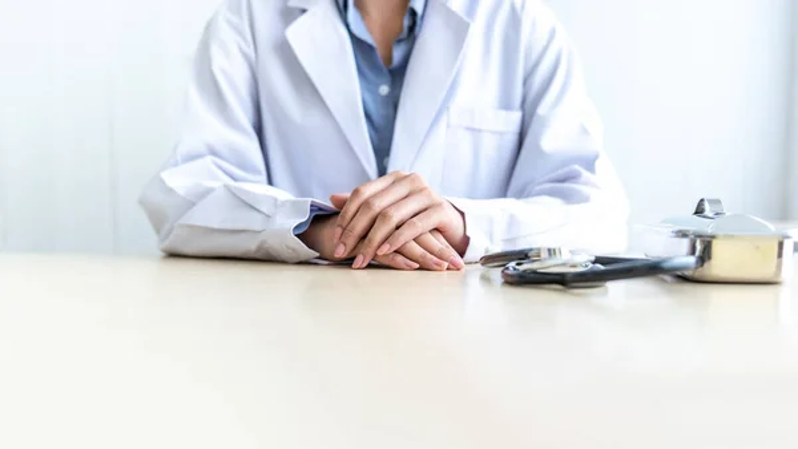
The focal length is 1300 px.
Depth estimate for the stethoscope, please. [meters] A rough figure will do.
1.2 meters
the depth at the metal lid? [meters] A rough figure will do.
1.2 meters
